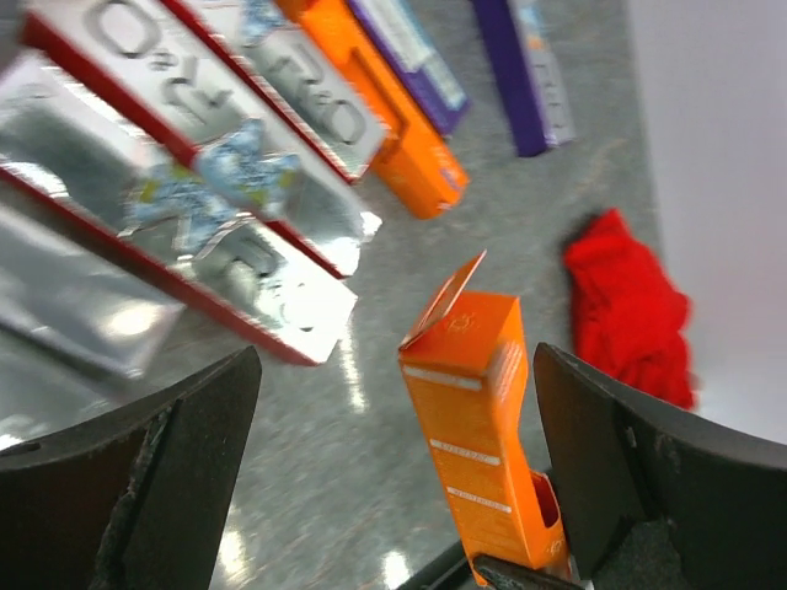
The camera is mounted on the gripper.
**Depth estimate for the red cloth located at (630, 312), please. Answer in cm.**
51.2cm

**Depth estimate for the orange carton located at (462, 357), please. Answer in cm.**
15.1cm

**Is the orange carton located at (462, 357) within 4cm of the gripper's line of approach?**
yes

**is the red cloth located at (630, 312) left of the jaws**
no

